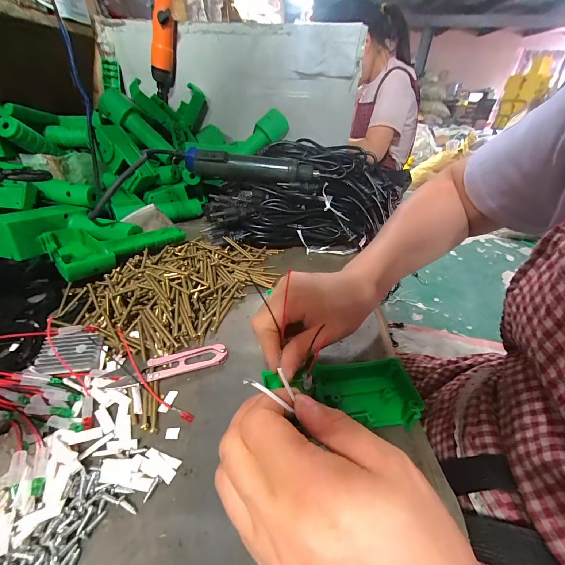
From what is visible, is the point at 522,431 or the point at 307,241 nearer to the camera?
the point at 522,431

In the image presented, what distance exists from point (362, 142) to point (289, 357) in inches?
36.92

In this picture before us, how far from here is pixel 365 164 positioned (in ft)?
1.660

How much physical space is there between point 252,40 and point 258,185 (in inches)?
12.69

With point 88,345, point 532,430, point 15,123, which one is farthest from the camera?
point 15,123

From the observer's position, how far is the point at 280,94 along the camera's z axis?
59.2 centimetres

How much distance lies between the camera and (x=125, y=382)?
0.230 metres

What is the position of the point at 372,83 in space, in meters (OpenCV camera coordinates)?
(0.325, -0.716, 0.985)

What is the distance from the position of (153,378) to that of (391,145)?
3.478 feet

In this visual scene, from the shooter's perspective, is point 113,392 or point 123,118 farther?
point 123,118

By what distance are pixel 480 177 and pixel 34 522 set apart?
417 mm

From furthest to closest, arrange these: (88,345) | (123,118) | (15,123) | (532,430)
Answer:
(123,118) > (15,123) > (88,345) > (532,430)

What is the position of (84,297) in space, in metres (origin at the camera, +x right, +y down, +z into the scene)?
(-0.232, 0.018, 0.321)

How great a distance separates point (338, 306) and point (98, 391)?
208 mm

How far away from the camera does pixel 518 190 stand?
0.235 metres

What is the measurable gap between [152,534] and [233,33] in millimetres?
738

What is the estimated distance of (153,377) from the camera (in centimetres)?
23.4

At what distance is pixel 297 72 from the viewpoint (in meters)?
0.566

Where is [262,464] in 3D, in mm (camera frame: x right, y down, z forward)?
(-9, 79, 120)

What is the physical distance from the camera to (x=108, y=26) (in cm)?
54.8

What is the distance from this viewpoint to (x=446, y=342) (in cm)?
130.1

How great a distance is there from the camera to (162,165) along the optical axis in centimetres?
54.8

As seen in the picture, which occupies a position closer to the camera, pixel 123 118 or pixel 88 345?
pixel 88 345
